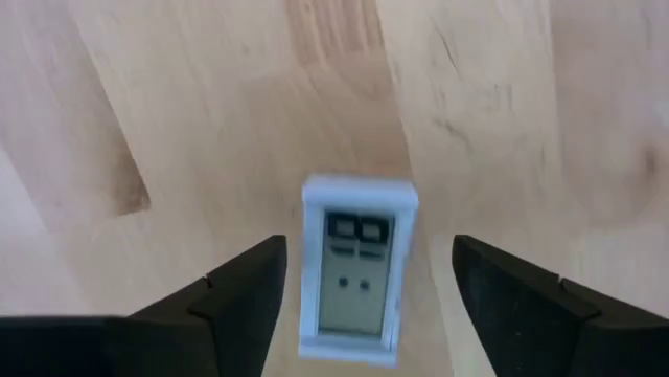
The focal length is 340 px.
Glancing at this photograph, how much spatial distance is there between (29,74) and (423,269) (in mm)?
155

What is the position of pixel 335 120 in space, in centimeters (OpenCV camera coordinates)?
(-0.1, -2.2, 11.2)

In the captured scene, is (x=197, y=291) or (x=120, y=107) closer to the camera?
(x=197, y=291)

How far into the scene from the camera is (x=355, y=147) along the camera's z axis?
4.47 inches

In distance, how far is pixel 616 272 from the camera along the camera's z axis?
0.387 ft

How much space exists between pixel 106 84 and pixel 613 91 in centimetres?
16.3

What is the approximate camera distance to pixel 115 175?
0.125m

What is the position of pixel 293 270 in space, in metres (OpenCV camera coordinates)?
(-0.017, 0.031, 0.130)

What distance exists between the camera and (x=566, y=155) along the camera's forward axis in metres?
0.108

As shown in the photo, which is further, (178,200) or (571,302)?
(178,200)

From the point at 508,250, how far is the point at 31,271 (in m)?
0.191

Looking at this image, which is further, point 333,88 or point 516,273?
point 333,88

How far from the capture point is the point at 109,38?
110 mm

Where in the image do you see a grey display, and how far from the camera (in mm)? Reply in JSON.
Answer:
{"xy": [356, 274], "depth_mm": 102}

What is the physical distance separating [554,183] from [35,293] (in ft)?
0.689

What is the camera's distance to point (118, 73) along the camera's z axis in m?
0.113

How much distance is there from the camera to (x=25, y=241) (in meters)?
0.137

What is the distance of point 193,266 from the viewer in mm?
133
